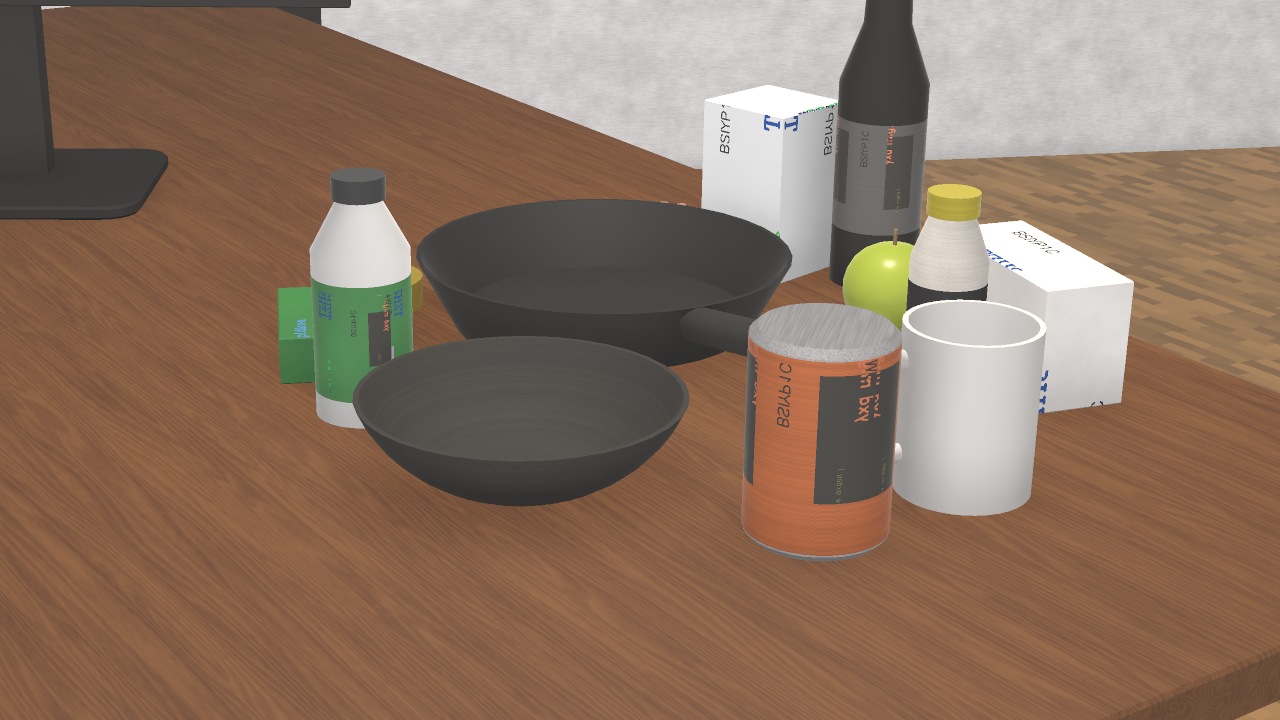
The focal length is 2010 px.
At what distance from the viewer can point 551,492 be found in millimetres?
995

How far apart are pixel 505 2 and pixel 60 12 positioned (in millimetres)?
1923

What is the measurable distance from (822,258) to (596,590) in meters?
0.509

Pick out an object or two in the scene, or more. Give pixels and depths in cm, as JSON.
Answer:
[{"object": "bowl", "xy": [521, 416], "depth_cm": 111.6}, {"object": "pan", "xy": [608, 275], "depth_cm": 136.9}]

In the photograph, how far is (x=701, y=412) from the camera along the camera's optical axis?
1153 millimetres

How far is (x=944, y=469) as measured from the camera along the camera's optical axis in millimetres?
1023

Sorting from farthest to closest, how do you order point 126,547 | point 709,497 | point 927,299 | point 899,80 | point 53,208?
point 53,208
point 899,80
point 927,299
point 709,497
point 126,547

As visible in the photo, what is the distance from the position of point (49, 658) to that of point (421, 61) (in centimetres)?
328.0

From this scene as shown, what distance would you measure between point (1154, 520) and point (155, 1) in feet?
2.833

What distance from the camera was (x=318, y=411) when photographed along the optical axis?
44.71 inches

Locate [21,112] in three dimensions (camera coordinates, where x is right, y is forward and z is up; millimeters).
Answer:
(-474, 1542, 190)

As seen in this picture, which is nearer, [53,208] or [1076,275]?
[1076,275]

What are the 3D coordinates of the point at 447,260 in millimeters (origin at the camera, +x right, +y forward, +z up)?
(-126, 1316, 65)

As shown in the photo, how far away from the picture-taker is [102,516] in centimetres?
101.1

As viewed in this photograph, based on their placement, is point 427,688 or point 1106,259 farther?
point 1106,259

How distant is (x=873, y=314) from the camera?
0.984 meters

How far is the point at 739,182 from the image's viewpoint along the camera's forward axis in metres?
1.368

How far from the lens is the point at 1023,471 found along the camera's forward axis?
3.389 feet
